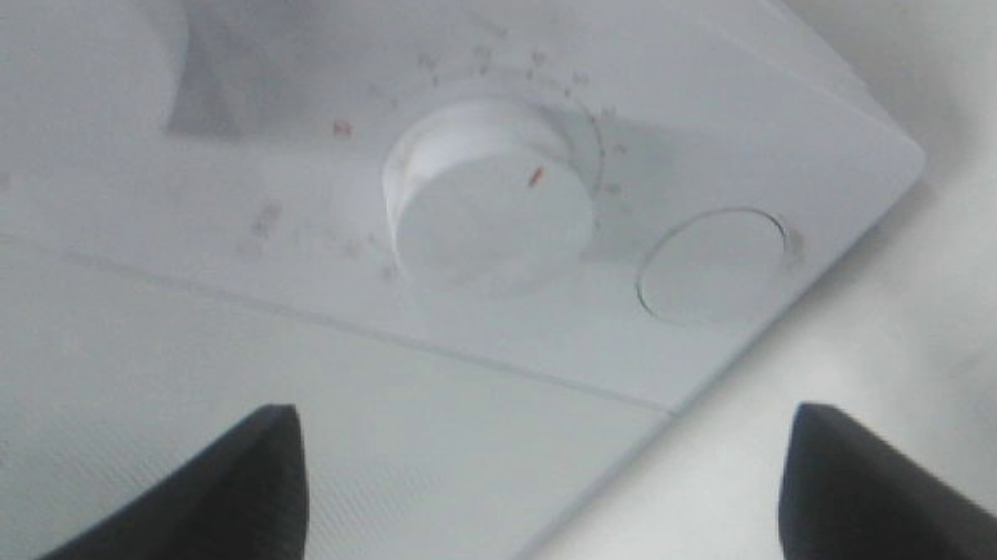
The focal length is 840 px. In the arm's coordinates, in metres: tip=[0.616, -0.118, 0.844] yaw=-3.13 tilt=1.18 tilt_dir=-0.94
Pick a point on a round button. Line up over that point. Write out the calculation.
Round button: at (715, 263)
Going straight down, the gripper lands at: (940, 534)
Gap right in the image ≈ -0.015 m
Gap up in the image ≈ 0.057 m
Image right, in the arm's axes = (cos(yaw), sin(yaw)) = (cos(-3.13), sin(-3.13)) = (-1.000, -0.012)
Image up, in the arm's axes = (-sin(yaw), cos(yaw)) = (0.012, -1.000)
Move = gap right · image right + gap up · image up = -0.015 · (-1.000, -0.012) + 0.057 · (0.012, -1.000) = (0.016, -0.057) m
New position = tip + move = (0.616, -0.118) + (0.016, -0.057) = (0.632, -0.175) m
Length of the move = √(0.016² + (-0.057)²) = 0.059 m
Lined up already (within 0.02 m)? 0.059 ≥ 0.02, so no
